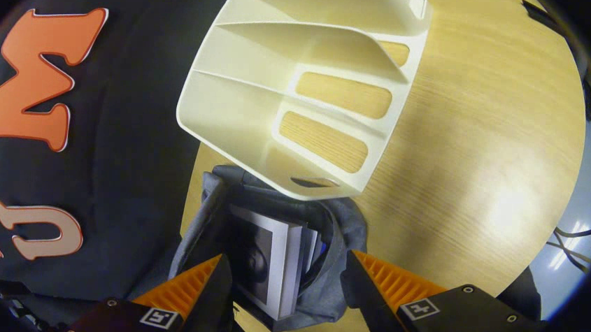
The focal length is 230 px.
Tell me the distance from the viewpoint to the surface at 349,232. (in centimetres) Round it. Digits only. 26
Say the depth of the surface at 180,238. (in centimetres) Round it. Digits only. 70
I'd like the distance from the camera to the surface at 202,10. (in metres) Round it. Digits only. 0.38
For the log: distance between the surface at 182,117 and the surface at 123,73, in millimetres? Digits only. 297
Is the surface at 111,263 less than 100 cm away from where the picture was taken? Yes.
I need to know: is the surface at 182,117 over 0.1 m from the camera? Yes.
